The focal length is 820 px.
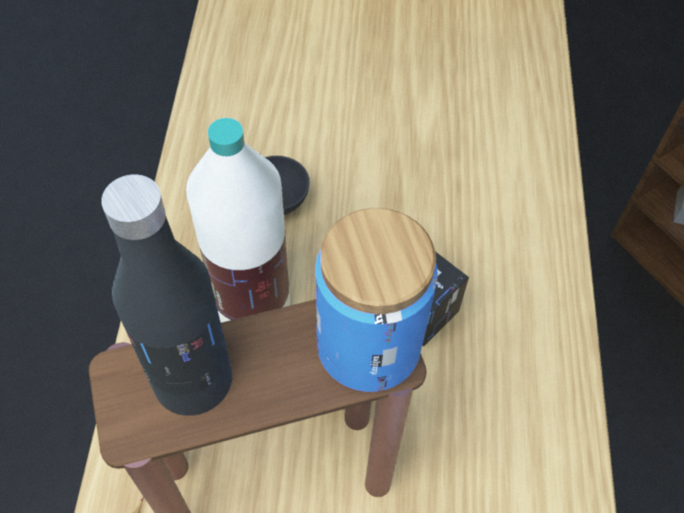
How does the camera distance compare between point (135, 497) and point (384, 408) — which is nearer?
point (384, 408)

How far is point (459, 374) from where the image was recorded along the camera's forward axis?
920 mm

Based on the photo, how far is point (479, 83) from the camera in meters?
1.155

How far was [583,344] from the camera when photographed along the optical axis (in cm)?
94.2

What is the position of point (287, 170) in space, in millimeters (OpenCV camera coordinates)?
(-69, -109, 1043)

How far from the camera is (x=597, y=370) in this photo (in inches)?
36.42

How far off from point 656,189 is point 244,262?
129.9cm

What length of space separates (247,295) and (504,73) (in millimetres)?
547

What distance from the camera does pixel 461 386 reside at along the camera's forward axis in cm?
91.2

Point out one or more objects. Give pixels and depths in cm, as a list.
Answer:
- bottle [239,224]: 74.1 cm
- jar [374,297]: 50.4 cm

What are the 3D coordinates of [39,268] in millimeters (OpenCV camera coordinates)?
(-685, 26, 1860)

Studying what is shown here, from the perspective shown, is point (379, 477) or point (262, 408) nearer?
point (262, 408)

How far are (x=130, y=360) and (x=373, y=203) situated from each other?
1.588 feet

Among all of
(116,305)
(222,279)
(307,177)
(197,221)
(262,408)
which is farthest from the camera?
(307,177)

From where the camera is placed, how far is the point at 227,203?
0.730 meters

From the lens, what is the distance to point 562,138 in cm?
110.5

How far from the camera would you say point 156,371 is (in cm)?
54.2

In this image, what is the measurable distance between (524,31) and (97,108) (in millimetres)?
1278
